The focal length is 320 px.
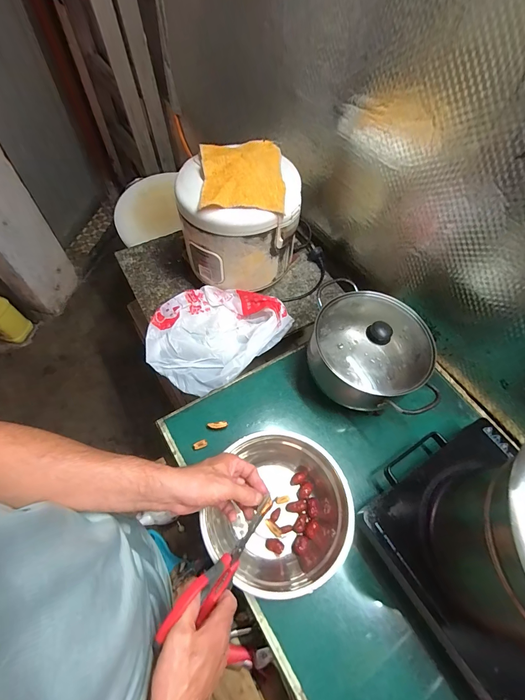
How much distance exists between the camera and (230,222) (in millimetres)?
619

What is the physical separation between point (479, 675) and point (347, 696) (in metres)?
0.181

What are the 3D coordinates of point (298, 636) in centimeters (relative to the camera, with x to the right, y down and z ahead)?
(5.4, 43.1, 45.3)

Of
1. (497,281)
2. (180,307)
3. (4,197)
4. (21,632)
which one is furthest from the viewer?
(4,197)

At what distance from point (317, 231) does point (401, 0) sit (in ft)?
1.495

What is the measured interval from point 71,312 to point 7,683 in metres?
1.807

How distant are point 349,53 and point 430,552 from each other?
0.880m

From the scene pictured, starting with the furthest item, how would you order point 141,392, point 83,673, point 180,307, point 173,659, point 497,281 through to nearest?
point 141,392 → point 180,307 → point 497,281 → point 173,659 → point 83,673

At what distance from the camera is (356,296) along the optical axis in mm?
641

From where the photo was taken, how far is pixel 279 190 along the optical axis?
631 millimetres

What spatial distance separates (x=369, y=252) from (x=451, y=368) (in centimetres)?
33.4

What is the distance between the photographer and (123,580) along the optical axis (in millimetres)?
312

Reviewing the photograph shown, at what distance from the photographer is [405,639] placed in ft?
1.510

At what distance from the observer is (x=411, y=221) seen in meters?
0.657

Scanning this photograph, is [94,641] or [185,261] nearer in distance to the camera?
[94,641]

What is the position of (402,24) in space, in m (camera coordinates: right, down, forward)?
(0.222, -0.515, 0.539)

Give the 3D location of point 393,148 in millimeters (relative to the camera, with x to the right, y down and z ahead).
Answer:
(245, -374, 622)

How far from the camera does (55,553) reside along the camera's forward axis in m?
0.258

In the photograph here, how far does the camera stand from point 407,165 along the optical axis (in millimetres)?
614

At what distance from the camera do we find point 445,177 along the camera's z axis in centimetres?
56.5

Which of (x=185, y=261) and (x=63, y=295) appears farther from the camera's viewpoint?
(x=63, y=295)

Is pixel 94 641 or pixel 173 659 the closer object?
pixel 94 641

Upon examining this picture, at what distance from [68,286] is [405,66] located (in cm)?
177.4
